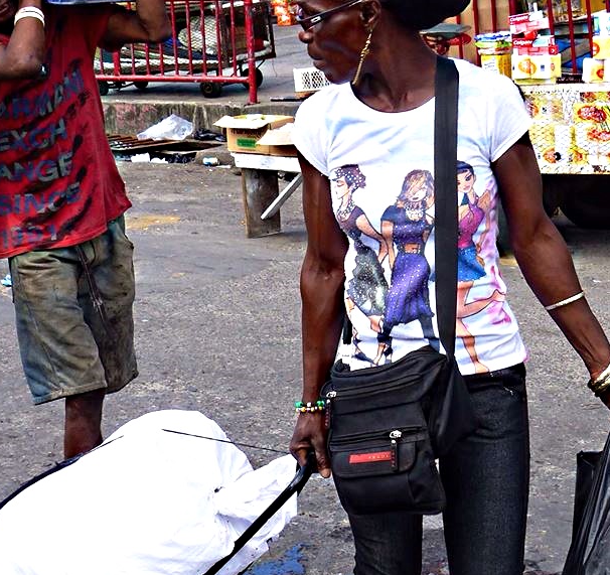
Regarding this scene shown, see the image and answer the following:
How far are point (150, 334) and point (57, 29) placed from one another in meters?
3.04

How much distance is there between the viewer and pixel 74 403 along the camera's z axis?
409 centimetres

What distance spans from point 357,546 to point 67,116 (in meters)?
1.72

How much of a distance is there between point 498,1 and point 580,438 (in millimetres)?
4127

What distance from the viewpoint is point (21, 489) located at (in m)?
3.02

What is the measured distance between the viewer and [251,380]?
6027 millimetres

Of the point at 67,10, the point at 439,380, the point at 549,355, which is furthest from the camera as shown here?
the point at 549,355

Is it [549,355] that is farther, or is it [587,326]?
[549,355]

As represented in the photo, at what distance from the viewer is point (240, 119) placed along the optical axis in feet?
29.7

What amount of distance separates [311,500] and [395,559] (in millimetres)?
1902

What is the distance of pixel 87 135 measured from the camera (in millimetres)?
3998

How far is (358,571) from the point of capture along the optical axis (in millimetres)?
2802

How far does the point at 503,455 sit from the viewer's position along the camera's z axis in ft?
9.00

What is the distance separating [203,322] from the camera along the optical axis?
23.0 ft

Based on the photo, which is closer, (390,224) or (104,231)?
(390,224)

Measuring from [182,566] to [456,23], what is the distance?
6.14m

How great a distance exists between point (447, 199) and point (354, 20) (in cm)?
38

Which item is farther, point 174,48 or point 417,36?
point 174,48

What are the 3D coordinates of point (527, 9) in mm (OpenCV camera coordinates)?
(1373, -1711, 8489)

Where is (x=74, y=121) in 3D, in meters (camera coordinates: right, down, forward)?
(-0.66, -0.47, 3.97)

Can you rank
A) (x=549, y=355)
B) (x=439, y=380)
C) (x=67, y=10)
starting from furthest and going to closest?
(x=549, y=355) > (x=67, y=10) > (x=439, y=380)

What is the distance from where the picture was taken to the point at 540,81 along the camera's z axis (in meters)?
7.92

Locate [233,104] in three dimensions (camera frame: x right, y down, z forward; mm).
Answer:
(-664, -1691, 12812)
